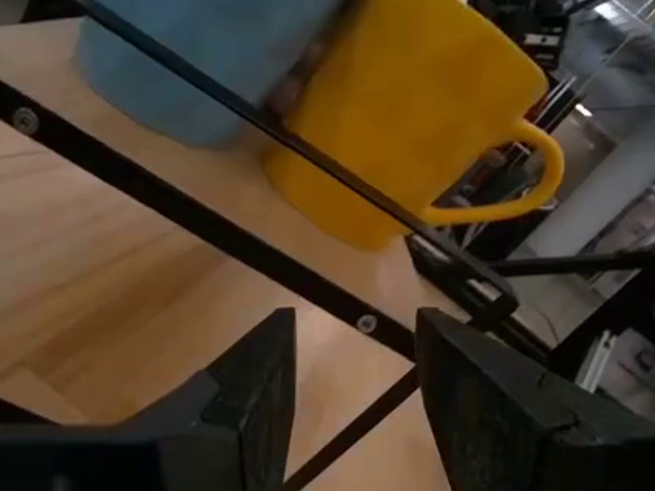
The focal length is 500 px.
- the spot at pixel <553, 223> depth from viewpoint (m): 5.109
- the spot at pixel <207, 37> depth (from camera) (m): 0.165
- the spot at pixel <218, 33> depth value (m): 0.165
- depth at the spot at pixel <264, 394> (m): 0.070
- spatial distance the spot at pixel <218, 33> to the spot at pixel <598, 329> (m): 0.724
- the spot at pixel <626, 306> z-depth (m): 0.698
